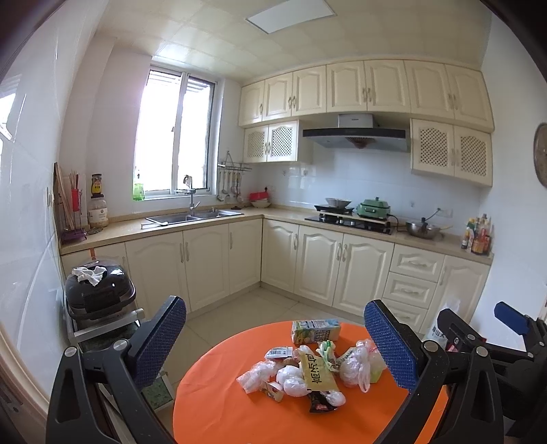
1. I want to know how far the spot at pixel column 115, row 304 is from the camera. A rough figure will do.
58 cm
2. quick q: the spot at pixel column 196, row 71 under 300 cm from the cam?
Yes
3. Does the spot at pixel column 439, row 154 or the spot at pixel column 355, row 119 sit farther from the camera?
The spot at pixel column 355, row 119
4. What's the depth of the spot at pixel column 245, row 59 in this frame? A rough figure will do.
166 cm
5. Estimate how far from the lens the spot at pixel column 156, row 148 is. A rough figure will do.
174 cm
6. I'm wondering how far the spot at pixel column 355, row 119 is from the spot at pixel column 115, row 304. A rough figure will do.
211 cm
